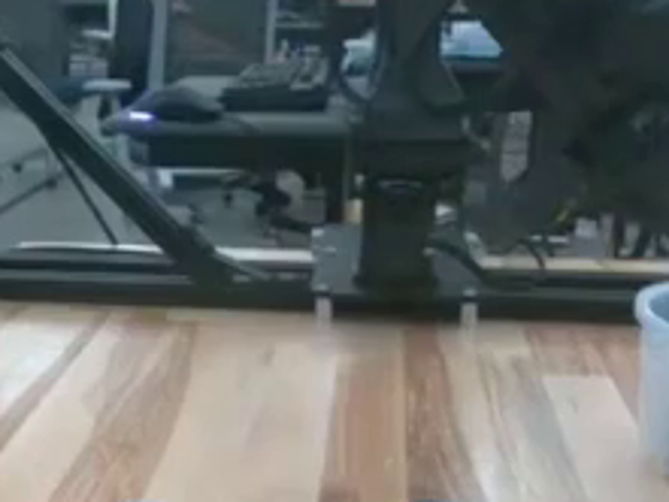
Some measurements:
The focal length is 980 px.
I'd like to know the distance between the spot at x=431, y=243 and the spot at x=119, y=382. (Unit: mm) 266mm
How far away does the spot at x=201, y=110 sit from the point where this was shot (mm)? 1355mm
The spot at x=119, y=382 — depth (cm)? 62.4cm
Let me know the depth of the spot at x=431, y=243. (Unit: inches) 30.0in
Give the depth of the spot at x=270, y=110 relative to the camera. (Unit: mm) 1404mm
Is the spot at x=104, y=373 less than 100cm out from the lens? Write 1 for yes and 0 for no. 1
